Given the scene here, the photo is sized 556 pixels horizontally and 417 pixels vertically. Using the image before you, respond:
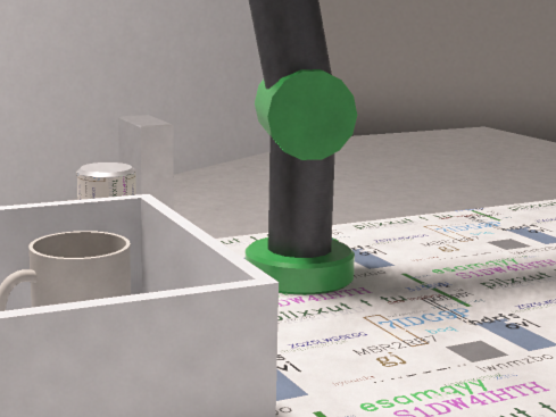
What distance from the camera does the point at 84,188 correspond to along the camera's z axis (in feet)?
3.385

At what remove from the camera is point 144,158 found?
2.875 m

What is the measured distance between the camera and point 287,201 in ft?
3.334

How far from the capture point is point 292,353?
856 millimetres

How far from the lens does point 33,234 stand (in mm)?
883

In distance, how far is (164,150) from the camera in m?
2.899

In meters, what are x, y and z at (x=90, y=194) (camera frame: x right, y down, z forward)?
(-0.208, -0.015, 1.029)

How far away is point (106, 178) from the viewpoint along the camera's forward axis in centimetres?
102.3

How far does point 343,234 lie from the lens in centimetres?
125.6

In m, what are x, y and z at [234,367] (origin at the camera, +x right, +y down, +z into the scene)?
(-0.031, 0.115, 0.677)

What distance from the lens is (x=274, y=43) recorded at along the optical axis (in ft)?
3.195
